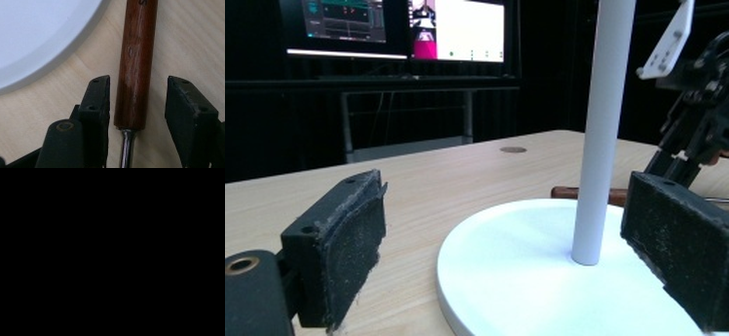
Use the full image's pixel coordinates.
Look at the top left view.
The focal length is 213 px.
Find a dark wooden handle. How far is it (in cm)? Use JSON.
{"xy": [137, 48], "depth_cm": 10.1}
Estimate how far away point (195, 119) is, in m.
0.069
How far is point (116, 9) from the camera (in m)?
0.138
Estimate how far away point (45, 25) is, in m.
0.130
